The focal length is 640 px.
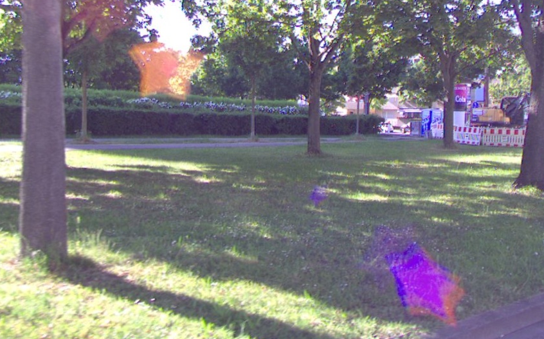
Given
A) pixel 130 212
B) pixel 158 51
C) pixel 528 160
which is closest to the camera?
pixel 130 212

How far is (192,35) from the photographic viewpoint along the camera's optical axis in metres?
22.8

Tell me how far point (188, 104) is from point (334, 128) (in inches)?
415

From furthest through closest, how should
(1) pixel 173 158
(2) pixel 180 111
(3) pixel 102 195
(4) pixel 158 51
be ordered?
1. (4) pixel 158 51
2. (2) pixel 180 111
3. (1) pixel 173 158
4. (3) pixel 102 195

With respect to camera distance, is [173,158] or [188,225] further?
[173,158]

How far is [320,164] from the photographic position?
57.9 ft

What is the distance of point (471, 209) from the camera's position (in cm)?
982

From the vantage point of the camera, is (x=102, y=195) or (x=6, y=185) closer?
(x=102, y=195)

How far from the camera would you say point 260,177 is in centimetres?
1411

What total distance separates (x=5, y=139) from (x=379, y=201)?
17.7 m

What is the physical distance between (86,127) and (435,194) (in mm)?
20161

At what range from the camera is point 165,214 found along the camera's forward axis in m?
8.71

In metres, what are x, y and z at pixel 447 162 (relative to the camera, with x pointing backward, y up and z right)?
(-19.88, 0.24, 5.36)

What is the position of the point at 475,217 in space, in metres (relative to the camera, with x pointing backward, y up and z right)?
(-8.97, -0.62, 2.78)

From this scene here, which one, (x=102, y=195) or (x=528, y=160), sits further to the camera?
(x=528, y=160)

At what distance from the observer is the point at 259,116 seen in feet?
124

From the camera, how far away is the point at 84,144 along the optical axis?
2251 centimetres

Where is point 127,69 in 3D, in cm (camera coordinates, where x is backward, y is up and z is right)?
(-4677, 720, -1081)

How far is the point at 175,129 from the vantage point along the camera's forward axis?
33.0 metres

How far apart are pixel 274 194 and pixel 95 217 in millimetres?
3751

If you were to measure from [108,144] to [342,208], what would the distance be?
50.5ft

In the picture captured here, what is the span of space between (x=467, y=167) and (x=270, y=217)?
1100 centimetres

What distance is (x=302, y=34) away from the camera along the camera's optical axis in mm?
20372
